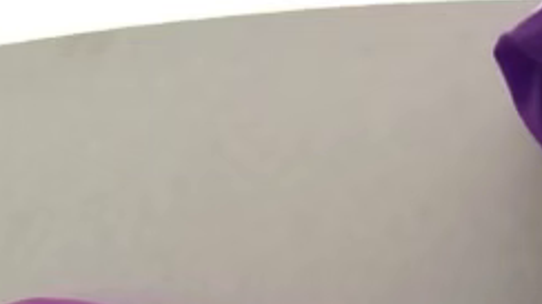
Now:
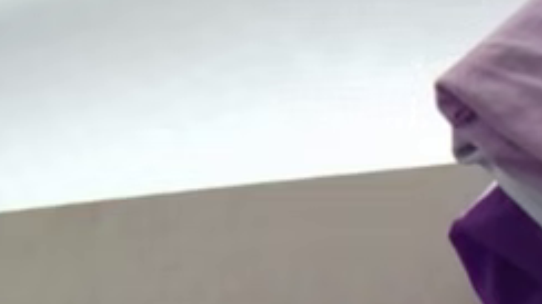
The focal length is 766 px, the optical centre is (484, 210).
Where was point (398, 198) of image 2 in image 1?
[429, 28]
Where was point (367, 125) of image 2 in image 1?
out of view
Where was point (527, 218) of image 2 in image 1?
out of view
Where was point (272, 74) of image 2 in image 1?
out of view
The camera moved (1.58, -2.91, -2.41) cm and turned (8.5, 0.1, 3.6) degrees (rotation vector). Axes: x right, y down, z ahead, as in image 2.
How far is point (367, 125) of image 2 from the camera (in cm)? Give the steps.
Same point in image 1: out of view, so can't triangulate
Estimated depth: about 52.3 cm
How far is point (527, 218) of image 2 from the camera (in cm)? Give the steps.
Same point in image 1: out of view, so can't triangulate
Estimated depth: about 30.2 cm
